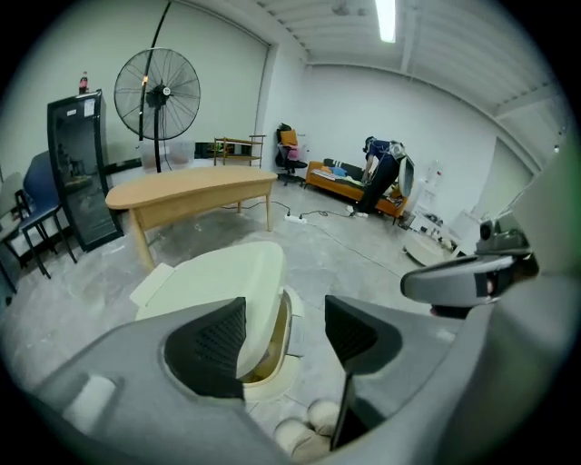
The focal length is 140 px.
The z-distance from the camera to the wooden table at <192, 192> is 0.46 m.
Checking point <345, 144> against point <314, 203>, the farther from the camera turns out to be point <345, 144>.
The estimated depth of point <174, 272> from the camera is 0.22 m.
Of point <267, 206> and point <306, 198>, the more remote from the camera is point <306, 198>.
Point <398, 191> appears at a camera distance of 1.69 m.
